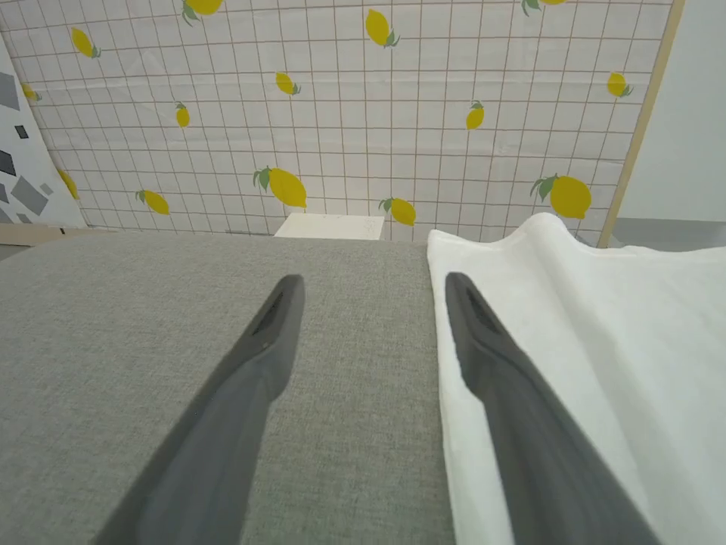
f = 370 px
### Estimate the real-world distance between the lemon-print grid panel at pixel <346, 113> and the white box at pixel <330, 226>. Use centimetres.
Roughly 23.4 centimetres.

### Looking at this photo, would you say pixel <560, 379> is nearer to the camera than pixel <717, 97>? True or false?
True.

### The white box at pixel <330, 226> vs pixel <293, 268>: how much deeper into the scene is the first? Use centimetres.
Roughly 53.5 centimetres.

